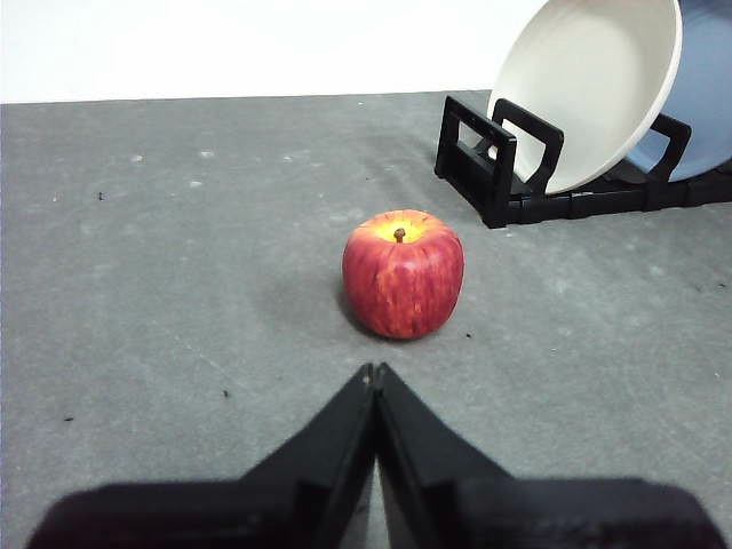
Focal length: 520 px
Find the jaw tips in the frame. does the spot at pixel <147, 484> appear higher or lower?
Lower.
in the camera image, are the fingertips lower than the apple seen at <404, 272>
Yes.
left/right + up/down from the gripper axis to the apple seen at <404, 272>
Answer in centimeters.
1.6 centimeters to the right, 2.4 centimeters down.
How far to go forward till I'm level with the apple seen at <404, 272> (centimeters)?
Approximately 14.5 centimeters.
